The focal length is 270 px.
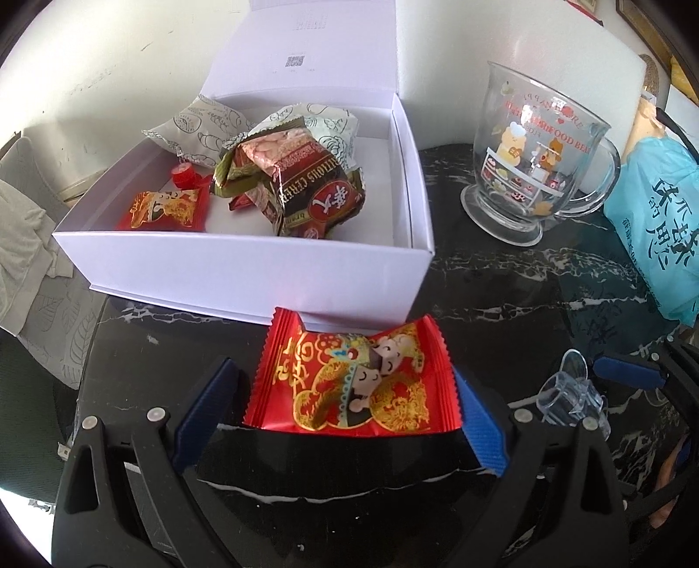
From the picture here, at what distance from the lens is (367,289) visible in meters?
0.100

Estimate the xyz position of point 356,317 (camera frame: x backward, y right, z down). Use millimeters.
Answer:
(-116, 6, 16)

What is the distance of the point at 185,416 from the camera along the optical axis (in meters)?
0.066

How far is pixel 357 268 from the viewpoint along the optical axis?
91 mm

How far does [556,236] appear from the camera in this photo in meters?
0.180

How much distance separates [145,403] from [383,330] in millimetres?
130

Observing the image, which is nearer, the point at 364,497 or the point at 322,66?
the point at 364,497

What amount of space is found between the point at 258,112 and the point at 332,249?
24.5 centimetres

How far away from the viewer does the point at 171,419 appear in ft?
0.206

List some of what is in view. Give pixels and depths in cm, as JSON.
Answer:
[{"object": "white box", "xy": [261, 271], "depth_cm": 9.7}, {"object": "red candy packet", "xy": [354, 376], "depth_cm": 9.6}]

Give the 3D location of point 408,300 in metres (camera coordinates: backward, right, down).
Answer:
(-0.103, 0.026, 0.008)

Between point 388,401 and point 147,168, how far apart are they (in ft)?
0.840

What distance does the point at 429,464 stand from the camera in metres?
0.091

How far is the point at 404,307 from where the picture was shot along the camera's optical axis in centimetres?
10.7

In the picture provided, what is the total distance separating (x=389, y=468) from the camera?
91 mm

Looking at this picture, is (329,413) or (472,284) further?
(472,284)

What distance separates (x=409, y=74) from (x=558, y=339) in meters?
0.240

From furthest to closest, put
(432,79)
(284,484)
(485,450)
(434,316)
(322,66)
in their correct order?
1. (322,66)
2. (432,79)
3. (434,316)
4. (284,484)
5. (485,450)
